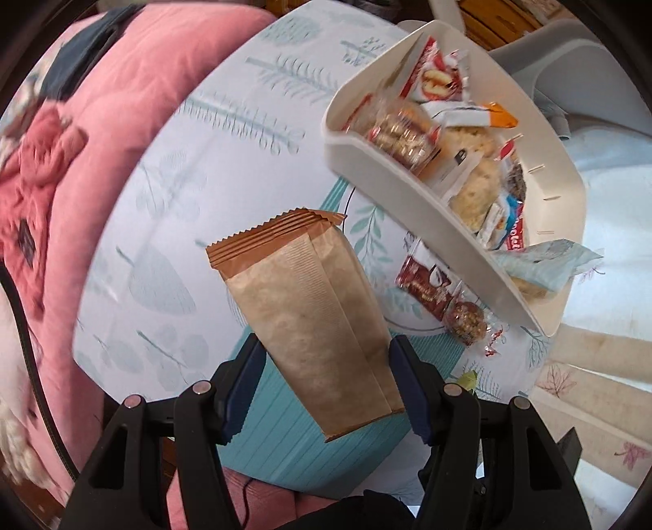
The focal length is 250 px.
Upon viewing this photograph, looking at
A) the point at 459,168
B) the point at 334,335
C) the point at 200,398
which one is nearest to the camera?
the point at 200,398

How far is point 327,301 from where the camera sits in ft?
0.312

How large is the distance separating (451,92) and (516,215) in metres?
0.158

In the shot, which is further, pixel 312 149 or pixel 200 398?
pixel 312 149

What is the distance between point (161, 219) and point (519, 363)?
0.482 metres

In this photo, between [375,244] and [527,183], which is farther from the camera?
[527,183]

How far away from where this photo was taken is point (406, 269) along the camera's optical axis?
22.6 cm

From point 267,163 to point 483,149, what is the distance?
232 millimetres

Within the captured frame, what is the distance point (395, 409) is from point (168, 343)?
0.209 m

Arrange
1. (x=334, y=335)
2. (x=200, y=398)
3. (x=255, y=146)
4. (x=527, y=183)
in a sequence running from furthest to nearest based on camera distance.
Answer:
1. (x=527, y=183)
2. (x=255, y=146)
3. (x=334, y=335)
4. (x=200, y=398)

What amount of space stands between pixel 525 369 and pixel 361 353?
35.4 cm

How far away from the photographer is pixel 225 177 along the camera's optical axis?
0.208 meters

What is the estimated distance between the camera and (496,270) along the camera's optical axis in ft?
0.529

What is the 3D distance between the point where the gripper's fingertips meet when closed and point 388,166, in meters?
0.116

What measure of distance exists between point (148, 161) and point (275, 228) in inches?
8.75

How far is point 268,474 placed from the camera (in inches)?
8.62

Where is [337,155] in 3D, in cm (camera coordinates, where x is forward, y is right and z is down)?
(18.1, 0.9, -9.5)

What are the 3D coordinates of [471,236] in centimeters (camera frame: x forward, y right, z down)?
(15.2, 10.2, -2.8)

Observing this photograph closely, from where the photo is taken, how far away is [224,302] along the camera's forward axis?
0.211 metres

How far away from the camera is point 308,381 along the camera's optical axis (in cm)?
10.4

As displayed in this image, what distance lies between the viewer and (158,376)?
20.1 cm

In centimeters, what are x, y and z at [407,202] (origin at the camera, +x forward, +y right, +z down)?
(17.9, 6.3, -5.7)

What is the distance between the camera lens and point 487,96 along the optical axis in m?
0.214

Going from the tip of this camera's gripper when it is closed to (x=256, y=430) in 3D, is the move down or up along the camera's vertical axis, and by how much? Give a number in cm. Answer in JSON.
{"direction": "down", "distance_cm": 12.4}

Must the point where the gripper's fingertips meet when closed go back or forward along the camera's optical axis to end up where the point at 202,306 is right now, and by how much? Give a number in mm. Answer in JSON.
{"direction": "forward", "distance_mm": 77}

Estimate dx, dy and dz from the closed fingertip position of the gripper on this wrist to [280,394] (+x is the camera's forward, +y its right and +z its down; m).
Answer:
(0.089, -0.043, 0.078)

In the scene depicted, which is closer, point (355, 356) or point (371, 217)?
point (355, 356)
